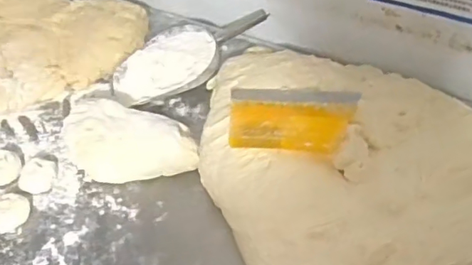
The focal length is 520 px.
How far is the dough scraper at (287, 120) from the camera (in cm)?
77.4
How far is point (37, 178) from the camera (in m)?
0.820
